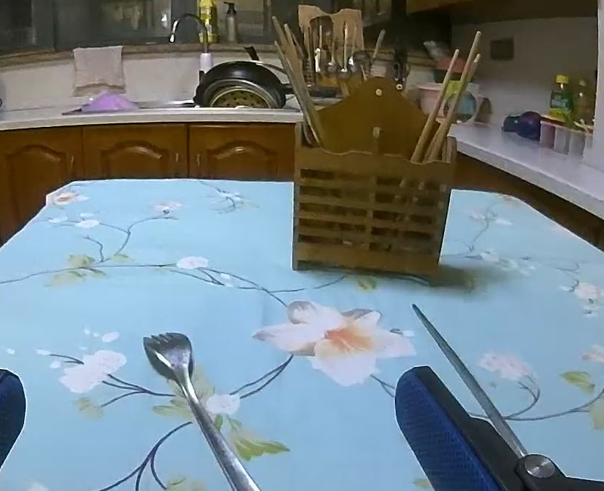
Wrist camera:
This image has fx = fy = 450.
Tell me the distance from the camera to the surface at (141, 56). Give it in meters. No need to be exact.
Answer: Around 1.75 m.
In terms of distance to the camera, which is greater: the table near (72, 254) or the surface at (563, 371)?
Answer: That would be the table near (72, 254).
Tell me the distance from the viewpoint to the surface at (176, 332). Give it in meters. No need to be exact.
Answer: I'd say 0.31 m.
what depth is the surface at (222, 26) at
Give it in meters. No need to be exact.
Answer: Its depth is about 1.88 m.
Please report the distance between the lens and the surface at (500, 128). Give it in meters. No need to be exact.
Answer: It's 1.73 m away.
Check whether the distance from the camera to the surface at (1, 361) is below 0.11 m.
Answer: No.
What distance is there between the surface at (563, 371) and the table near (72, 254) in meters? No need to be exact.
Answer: It's about 0.45 m.
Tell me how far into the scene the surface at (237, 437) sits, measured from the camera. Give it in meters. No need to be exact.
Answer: Its depth is about 0.22 m.
